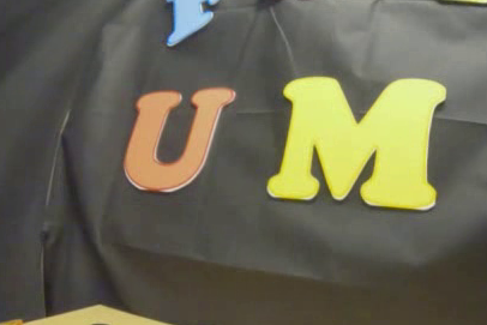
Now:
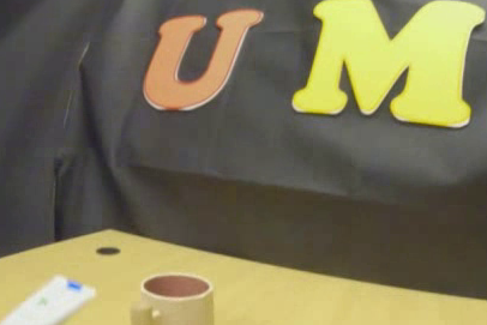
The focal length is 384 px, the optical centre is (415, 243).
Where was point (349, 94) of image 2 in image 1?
[321, 179]
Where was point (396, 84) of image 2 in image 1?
[365, 169]
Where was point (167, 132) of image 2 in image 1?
[149, 213]
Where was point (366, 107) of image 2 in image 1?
[337, 192]
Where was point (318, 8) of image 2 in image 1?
[287, 89]
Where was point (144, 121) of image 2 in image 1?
[127, 200]
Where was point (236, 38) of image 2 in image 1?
[211, 118]
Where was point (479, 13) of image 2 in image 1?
[440, 91]
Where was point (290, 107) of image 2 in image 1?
[266, 192]
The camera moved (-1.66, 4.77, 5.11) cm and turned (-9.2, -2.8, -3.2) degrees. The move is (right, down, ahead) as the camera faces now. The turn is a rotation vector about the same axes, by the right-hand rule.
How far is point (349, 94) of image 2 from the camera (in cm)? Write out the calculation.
In image 1: (321, 179)
Lens distortion: too large to triangulate
Estimated depth ≈ 70.7 cm
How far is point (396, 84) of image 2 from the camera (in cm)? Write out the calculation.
In image 1: (365, 169)
Lens distortion: too large to triangulate
Estimated depth ≈ 69.6 cm
